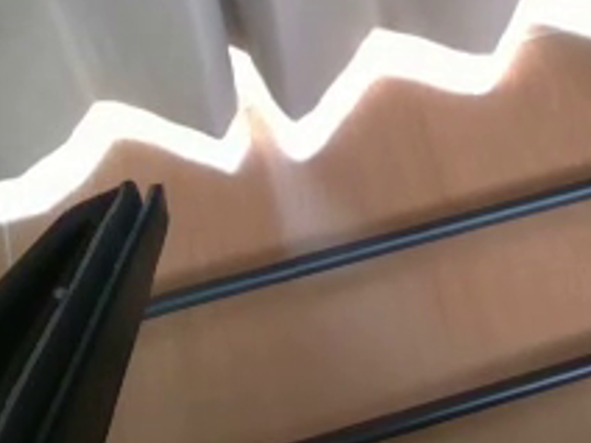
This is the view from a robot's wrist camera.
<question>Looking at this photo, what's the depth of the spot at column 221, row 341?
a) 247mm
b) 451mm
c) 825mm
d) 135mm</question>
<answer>c</answer>
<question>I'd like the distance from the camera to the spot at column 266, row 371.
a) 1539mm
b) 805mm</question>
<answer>b</answer>
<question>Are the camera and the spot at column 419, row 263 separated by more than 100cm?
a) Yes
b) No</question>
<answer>b</answer>
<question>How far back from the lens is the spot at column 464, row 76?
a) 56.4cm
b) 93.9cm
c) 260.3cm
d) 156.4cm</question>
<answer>b</answer>
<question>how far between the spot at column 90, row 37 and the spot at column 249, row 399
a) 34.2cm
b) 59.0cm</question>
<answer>a</answer>
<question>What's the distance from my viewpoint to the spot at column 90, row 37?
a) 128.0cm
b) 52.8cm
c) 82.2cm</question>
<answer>c</answer>
